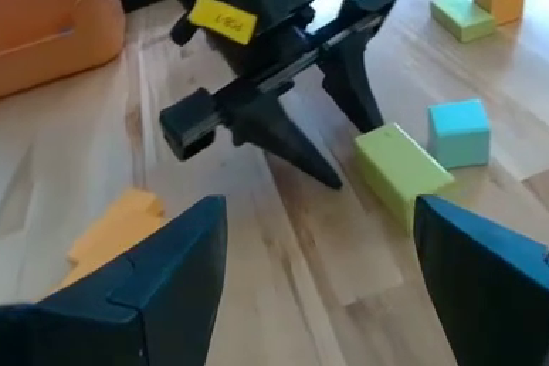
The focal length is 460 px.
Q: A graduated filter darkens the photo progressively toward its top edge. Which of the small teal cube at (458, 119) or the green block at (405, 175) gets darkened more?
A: the small teal cube
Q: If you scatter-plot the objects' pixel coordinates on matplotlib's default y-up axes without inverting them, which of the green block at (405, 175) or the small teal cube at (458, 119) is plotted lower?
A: the small teal cube
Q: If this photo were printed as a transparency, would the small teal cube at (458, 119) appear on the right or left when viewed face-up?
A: right
